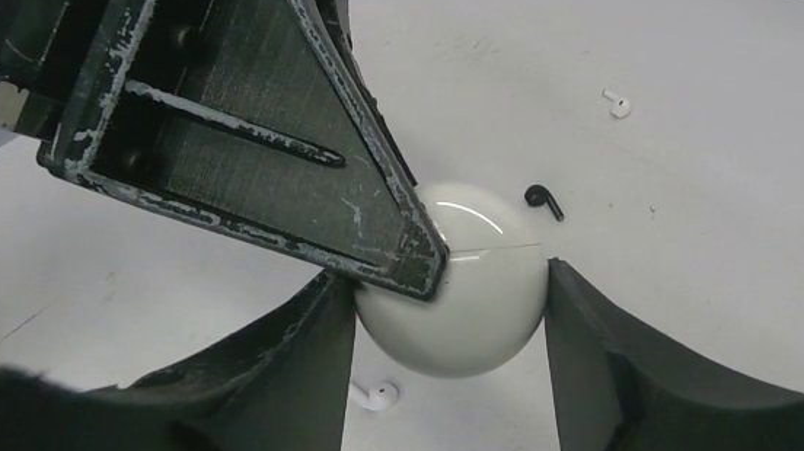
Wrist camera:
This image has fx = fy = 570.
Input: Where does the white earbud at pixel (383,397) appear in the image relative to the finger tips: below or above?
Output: Below
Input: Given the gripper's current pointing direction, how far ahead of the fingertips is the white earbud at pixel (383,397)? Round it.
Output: ~4 centimeters
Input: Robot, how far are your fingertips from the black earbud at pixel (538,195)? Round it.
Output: ~26 centimeters
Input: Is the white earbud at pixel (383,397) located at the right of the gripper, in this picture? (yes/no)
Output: No
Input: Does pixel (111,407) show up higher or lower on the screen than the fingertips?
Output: Lower
